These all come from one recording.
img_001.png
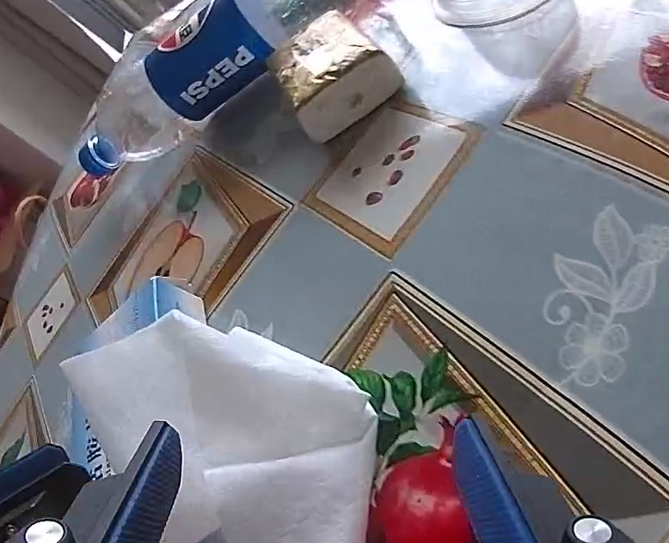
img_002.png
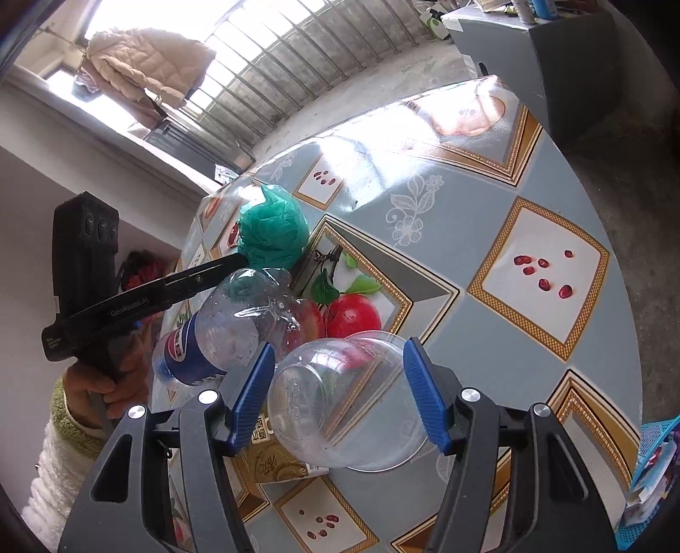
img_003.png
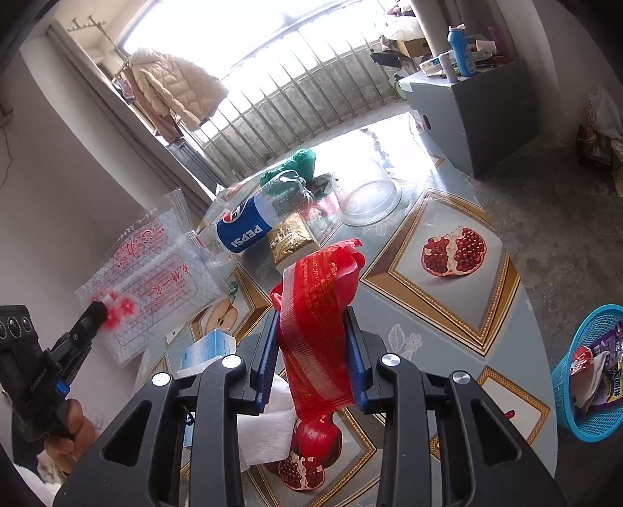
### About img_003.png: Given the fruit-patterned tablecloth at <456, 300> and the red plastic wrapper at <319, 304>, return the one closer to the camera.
The closer one is the red plastic wrapper.

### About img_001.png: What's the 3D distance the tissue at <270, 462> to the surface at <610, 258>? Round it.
Looks like 5 inches.

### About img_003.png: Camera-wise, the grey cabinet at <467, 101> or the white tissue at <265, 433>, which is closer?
Closer: the white tissue

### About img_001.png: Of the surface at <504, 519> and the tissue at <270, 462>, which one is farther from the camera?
The tissue at <270, 462> is the farther one.

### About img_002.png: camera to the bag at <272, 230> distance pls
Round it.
The camera is 7 inches from the bag at <272, 230>.

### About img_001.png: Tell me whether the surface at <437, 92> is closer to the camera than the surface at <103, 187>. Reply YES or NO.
YES

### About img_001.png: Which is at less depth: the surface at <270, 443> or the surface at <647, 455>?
It's the surface at <647, 455>.

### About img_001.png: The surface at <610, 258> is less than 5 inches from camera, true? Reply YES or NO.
NO

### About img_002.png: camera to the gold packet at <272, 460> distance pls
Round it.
Close to 5 inches.

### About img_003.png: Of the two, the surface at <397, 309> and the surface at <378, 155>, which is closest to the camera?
Looks like the surface at <397, 309>.

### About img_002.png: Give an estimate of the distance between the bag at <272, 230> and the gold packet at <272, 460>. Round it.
They're about 6 inches apart.

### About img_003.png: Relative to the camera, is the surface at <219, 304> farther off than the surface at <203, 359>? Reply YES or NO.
YES

